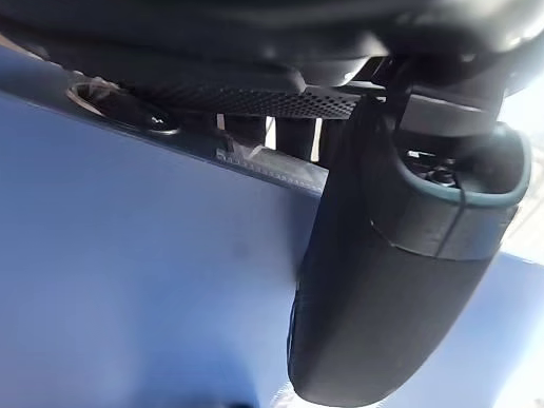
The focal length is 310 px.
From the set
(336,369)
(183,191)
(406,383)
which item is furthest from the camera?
(406,383)

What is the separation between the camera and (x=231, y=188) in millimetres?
104

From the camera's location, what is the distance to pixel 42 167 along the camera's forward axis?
0.107 metres

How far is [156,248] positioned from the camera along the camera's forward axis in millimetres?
120

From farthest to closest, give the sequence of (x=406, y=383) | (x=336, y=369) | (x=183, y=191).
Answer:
1. (x=406, y=383)
2. (x=183, y=191)
3. (x=336, y=369)

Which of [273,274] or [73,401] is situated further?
[73,401]

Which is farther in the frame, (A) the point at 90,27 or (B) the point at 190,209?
(B) the point at 190,209

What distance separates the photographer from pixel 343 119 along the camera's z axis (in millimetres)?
102

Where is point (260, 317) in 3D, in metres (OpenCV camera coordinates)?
(-0.005, 0.048, 0.133)

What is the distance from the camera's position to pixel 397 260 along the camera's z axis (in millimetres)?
58

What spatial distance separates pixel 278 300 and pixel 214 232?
0.039 metres

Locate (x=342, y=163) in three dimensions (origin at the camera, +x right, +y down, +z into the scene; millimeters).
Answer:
(14, -8, 61)

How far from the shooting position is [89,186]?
10.9cm

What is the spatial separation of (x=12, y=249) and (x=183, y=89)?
100 millimetres

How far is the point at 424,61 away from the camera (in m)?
0.053

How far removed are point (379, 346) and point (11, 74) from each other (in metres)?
0.132

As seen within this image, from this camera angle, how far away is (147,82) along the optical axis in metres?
0.062

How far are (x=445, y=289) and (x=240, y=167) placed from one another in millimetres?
68

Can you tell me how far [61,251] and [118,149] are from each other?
0.053 metres

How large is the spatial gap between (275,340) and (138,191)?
0.278ft

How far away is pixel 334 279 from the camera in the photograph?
66 millimetres

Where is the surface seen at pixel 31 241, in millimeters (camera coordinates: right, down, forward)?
(-88, 14, 124)

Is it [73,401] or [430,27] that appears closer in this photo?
[430,27]
